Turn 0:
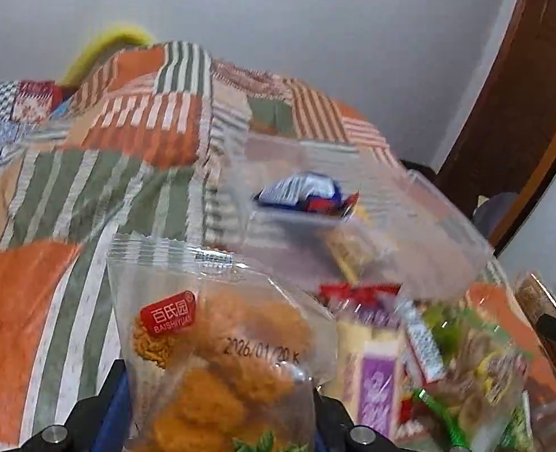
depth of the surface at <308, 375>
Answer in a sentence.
Looking through the camera, the surface at <308, 375> is about 93 mm away.
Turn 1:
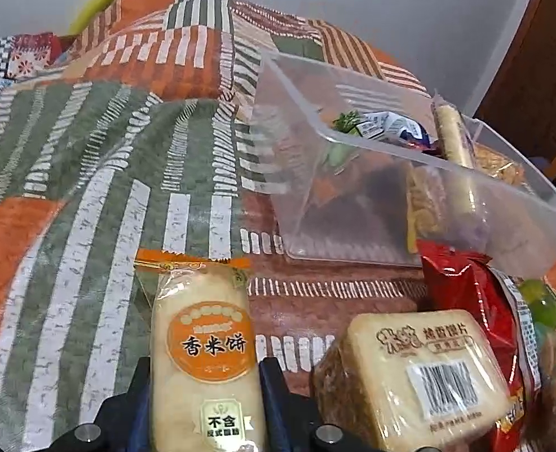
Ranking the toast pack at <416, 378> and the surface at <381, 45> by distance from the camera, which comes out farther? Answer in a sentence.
Looking at the toast pack at <416, 378> and the surface at <381, 45>, the one further back is the surface at <381, 45>.
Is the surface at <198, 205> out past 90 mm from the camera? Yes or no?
yes
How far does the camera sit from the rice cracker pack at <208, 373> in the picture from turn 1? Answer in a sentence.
The estimated depth of the rice cracker pack at <208, 373> in the picture from turn 1 from the camera is 93 mm.
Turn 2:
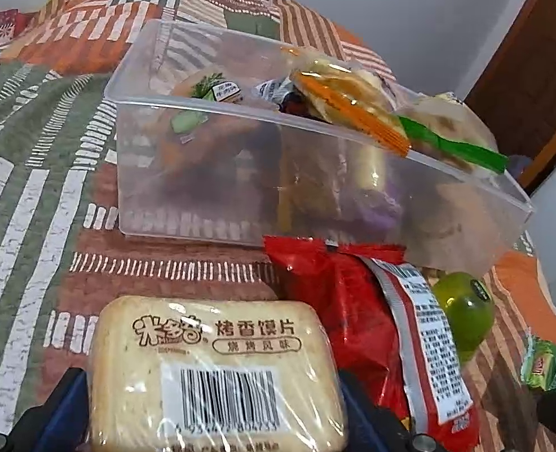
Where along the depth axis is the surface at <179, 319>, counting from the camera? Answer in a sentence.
Relative to the camera, the surface at <179, 319> sits at a depth of 96 mm.
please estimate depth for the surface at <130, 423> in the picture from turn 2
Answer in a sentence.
Along the camera's viewing axis, the surface at <130, 423> in the picture from turn 2 is 69 mm out.
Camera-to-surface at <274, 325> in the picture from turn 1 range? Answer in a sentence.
From the look of it, the surface at <274, 325> in the picture from turn 1 is 149 mm from the camera.
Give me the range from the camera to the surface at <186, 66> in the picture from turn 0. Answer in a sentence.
The z-distance from the camera to the surface at <186, 66> in the picture from turn 0 is 629 mm.
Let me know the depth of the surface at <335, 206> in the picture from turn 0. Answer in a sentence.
The scene depth at the surface at <335, 206> in the picture from turn 0 is 318 mm.
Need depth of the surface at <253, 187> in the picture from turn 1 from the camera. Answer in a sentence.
The distance from the camera to the surface at <253, 187> in the picture from turn 1 is 217 mm.
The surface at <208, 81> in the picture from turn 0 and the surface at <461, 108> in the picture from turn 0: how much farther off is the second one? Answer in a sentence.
From the viewpoint, the surface at <461, 108> in the picture from turn 0 is farther than the surface at <208, 81> in the picture from turn 0 by approximately 1486 mm.
